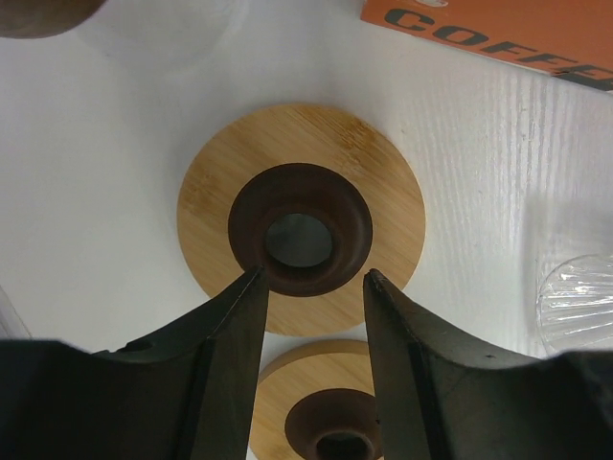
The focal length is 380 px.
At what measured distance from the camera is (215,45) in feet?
0.540

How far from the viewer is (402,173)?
0.168 metres

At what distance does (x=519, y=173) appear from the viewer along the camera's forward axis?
18.0 cm

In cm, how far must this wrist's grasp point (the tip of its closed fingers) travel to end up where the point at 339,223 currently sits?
3.1

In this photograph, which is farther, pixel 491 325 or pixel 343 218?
pixel 491 325

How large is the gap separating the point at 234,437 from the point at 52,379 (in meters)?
0.071

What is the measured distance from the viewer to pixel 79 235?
20.3 cm

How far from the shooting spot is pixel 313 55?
0.165m

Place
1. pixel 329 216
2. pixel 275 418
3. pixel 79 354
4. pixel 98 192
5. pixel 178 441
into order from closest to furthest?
pixel 79 354 → pixel 178 441 → pixel 329 216 → pixel 98 192 → pixel 275 418

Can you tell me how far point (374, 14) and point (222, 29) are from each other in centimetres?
6.6

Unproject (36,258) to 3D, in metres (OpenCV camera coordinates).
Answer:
(-0.155, 0.016, 0.209)

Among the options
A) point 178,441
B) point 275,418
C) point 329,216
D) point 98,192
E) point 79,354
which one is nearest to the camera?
point 79,354

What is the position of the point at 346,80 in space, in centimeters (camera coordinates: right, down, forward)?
(1.6, -6.8, 16.8)

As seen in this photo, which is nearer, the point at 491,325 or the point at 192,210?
the point at 192,210

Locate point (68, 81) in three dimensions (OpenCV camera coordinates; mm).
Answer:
(-114, -70, 173)

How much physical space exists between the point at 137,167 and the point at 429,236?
0.502 feet

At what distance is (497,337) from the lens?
216 mm

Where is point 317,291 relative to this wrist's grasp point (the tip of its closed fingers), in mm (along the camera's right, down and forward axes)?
(2, 12, 40)

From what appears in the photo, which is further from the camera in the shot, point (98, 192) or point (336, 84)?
point (98, 192)

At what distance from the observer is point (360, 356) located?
0.702 ft

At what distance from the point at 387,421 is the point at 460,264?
121 millimetres

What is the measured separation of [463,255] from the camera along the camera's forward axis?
19.7cm

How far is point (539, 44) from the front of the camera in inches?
4.88

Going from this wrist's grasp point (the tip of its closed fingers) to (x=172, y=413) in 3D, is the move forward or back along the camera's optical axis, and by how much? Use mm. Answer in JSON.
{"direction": "back", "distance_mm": 92}

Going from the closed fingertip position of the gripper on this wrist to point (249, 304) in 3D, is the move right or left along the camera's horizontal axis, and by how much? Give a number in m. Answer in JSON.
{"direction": "left", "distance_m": 0.020}

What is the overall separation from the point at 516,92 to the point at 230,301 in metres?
0.154
